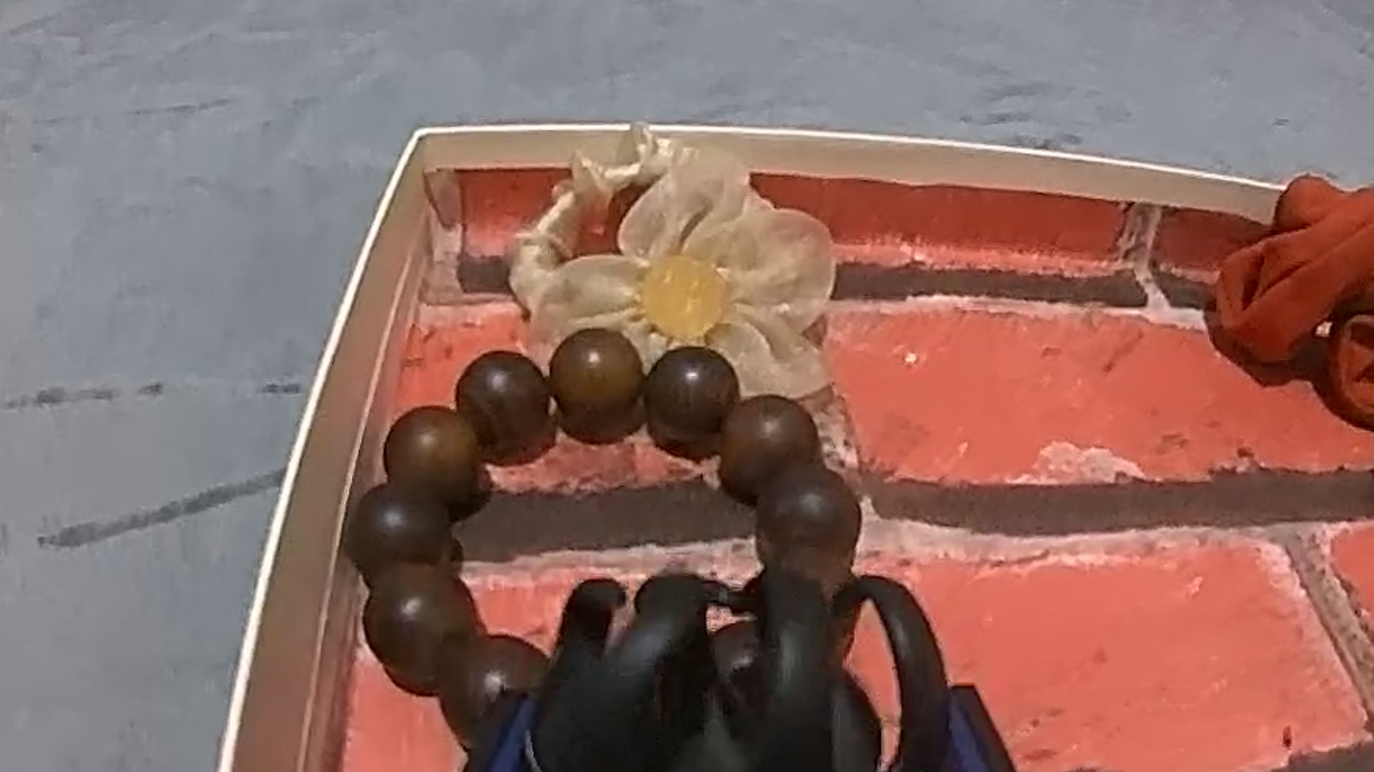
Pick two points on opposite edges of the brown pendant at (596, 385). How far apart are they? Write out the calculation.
Physical size ~ 2.3 cm
Edge pixels: (596, 329), (596, 442)
Size in the image = 442 - 329 = 113 px
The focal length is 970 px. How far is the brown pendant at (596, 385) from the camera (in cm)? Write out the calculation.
Depth = focal length * physical size / size in the image = 970 * 2.3 / 113 = 19.7 cm
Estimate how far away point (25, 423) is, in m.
0.186
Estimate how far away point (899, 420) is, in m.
0.215
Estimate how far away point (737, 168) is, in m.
0.226
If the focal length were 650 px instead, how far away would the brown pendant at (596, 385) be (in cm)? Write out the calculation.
Depth = focal length * physical size / size in the image = 650 * 2.3 / 113 = 13.2 cm
